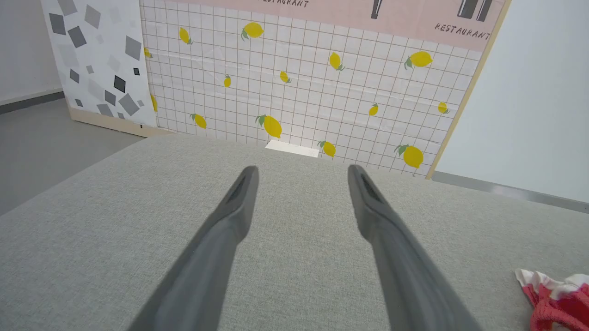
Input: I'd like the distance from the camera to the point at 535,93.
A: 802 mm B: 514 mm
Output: A
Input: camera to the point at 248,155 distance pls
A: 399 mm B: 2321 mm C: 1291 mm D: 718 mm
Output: A
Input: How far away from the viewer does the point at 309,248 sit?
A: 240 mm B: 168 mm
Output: A
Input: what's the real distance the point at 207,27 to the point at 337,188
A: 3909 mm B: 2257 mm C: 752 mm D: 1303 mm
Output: C
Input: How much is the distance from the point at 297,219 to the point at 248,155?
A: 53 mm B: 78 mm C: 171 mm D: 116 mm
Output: C
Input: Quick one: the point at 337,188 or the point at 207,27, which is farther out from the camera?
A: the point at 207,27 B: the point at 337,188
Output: A
